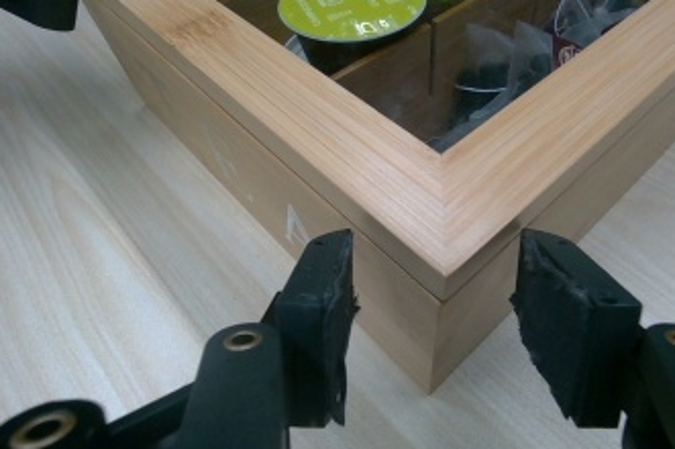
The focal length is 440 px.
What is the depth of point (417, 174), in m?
0.103
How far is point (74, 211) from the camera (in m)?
0.211
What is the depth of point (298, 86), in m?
0.122
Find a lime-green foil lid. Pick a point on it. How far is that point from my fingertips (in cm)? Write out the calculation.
Where the fingertips would meet: at (431, 260), depth: about 11.2 cm
Lime-green foil lid: at (335, 15), depth: about 15.1 cm
Ahead = object depth - fingertip depth = 15.1 - 11.2 = 3.9 cm
Right of the fingertips: about -3.0 cm
Down from the fingertips: about -8.1 cm
Distance = sqrt(ahead^2 + right^2 + down^2) = sqrt(3.9^2 + (-3.0)^2 + (-8.1)^2) = 9.5 cm
